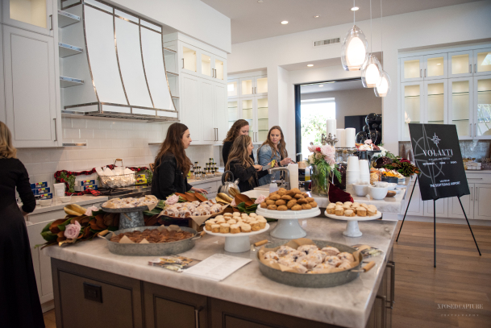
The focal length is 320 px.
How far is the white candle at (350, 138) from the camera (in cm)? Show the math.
Edge pixels: (350, 127), (350, 147)
Actual size ≈ 16.9 cm
Size in the image = 147 - 127 = 20 px
Distance = focal length * actual size / size in the image = 320 * 16.9 / 20 = 270.4 cm
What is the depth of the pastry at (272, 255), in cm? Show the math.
Edge pixels: (264, 254), (279, 256)
Actual size ≈ 5.5 cm
Size in the image = sqrt((279 - 264)^2 + (256 - 254)^2) = 15 px
Distance = focal length * actual size / size in the image = 320 * 5.5 / 15 = 117.3 cm
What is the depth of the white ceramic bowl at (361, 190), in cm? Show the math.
Edge pixels: (352, 185), (368, 185)
Actual size ≈ 10.9 cm
Size in the image = 368 - 352 = 16 px
Distance = focal length * actual size / size in the image = 320 * 10.9 / 16 = 218.0 cm
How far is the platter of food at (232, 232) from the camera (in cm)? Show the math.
Edge pixels: (203, 228), (268, 228)
Actual size ≈ 28.2 cm
Size in the image = 268 - 203 = 65 px
Distance = focal length * actual size / size in the image = 320 * 28.2 / 65 = 138.8 cm
